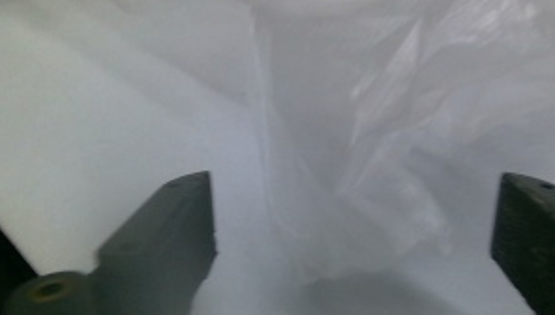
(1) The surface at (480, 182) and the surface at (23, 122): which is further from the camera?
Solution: the surface at (23, 122)
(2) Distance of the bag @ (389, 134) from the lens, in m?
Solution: 0.158 m
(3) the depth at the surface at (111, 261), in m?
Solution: 0.067 m
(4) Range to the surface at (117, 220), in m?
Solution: 0.161 m
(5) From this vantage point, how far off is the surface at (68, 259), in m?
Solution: 0.150 m
